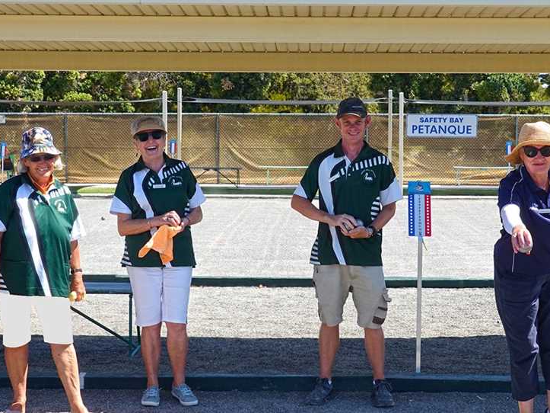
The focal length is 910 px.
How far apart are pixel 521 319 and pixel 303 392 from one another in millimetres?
1873

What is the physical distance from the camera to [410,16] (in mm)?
6338

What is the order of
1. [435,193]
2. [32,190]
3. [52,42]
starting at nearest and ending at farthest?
[32,190], [52,42], [435,193]

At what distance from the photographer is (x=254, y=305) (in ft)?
31.8

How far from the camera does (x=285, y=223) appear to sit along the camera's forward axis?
59.2 feet

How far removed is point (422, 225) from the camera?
6.37m

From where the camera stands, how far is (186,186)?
19.8ft

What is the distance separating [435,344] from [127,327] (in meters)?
2.87

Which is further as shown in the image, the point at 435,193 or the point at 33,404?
the point at 435,193

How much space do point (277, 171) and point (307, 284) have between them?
17521 millimetres

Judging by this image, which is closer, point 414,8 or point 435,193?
point 414,8

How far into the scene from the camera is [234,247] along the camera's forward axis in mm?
14329

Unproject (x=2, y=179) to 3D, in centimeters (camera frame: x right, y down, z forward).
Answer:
(-807, -80, 2697)

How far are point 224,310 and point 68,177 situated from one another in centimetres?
1977

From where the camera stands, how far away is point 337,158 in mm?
5991

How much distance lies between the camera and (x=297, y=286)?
10.9 m

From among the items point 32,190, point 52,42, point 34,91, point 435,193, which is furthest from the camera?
point 34,91

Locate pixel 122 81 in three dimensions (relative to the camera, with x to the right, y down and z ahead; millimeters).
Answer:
(-5607, -4612, 33614)

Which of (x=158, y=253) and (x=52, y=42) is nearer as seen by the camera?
(x=158, y=253)

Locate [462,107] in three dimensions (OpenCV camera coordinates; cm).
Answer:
(710, -377, 3479)

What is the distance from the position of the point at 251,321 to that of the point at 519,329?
4.10 m

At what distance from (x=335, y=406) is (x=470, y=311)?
3717 mm

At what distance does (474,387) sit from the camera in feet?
21.1
